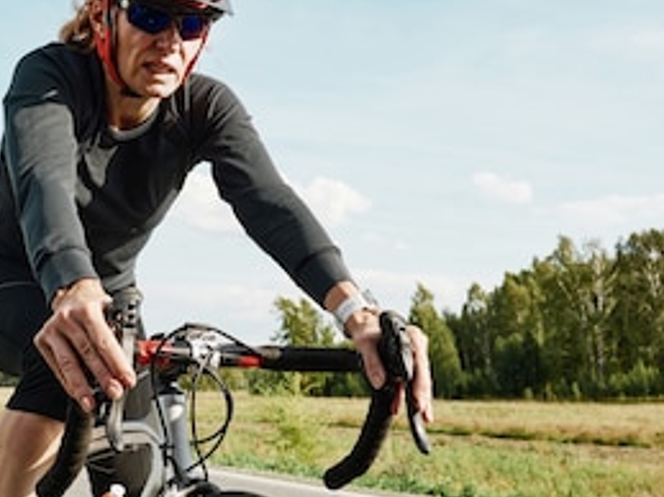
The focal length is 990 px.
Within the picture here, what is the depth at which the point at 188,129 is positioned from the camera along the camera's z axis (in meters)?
2.58

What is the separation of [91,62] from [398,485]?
9.40 m

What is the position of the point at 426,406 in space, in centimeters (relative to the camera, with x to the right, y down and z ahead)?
(17, 29, 186)

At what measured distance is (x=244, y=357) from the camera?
1797mm

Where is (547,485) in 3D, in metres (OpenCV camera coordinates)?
(2.79, 3.11, 13.62)

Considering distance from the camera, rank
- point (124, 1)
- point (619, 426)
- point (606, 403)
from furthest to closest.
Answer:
point (606, 403) > point (619, 426) > point (124, 1)

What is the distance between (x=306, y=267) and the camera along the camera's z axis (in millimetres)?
2386

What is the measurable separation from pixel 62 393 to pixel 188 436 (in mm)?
481

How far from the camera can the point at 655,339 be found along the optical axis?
263 ft

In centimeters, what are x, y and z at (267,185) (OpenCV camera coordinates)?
(-17, -16, 255)

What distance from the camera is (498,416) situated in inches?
2128

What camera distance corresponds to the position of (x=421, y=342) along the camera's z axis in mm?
1942

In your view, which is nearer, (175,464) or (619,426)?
(175,464)

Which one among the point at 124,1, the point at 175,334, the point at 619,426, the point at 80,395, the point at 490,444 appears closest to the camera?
the point at 80,395

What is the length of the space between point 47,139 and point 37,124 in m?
0.06

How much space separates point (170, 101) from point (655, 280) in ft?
270

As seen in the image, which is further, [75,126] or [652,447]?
[652,447]

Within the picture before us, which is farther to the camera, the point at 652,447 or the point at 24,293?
the point at 652,447

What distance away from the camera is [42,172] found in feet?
6.48

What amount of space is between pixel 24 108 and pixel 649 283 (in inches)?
3268

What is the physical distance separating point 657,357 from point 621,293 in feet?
18.5

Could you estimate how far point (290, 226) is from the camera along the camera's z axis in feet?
8.03

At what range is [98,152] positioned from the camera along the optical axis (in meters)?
2.48
